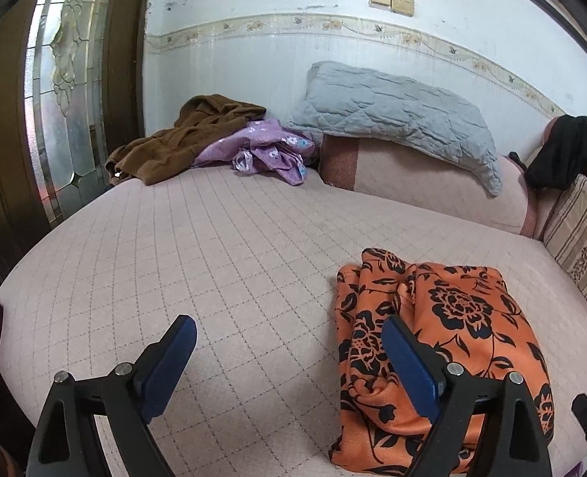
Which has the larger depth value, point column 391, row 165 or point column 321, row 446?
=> point column 391, row 165
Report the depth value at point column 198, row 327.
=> 22.8 cm
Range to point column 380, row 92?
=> 56.4 cm
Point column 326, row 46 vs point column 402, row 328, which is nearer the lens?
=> point column 402, row 328
